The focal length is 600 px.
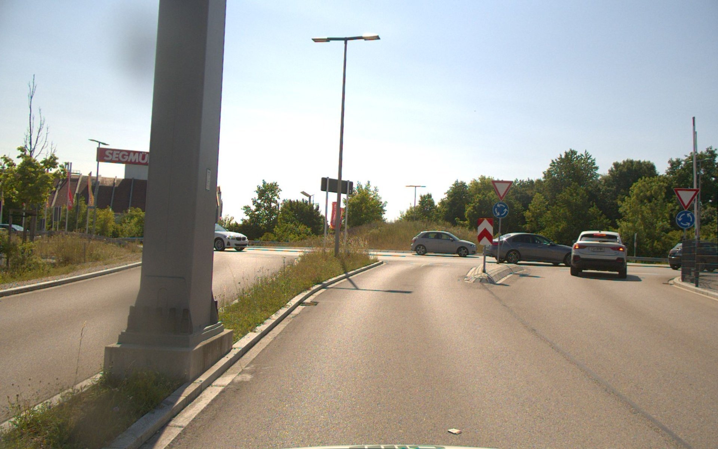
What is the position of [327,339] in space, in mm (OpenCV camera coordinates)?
(-491, 1472, 7854)

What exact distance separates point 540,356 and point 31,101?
17554mm

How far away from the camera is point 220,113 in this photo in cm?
637

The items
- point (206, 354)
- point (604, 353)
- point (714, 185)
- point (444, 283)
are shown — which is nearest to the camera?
point (206, 354)

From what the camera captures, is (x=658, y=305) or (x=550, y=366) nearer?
(x=550, y=366)

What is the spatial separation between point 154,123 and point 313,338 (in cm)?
343

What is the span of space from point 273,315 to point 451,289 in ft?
21.3

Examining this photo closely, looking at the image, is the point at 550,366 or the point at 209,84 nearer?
the point at 209,84

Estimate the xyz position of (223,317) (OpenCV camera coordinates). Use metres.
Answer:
(-1.83, 1.19, 7.78)

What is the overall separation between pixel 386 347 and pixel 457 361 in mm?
1016

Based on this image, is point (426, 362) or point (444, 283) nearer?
point (426, 362)

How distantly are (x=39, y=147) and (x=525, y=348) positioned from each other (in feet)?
55.1

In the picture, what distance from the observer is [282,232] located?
3019 inches

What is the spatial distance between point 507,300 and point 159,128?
28.1 feet

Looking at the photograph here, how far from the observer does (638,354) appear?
732cm

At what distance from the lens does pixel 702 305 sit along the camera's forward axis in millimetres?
12311

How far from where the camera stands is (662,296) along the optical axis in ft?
45.1

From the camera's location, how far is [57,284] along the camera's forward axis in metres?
13.0

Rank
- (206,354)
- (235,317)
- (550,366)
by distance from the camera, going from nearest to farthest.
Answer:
(206,354) < (550,366) < (235,317)

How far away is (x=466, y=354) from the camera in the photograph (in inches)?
282

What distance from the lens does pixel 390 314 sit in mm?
10130

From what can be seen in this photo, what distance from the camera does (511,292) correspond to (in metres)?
14.1

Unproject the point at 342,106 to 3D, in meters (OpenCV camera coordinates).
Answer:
(-0.83, -4.03, 22.41)
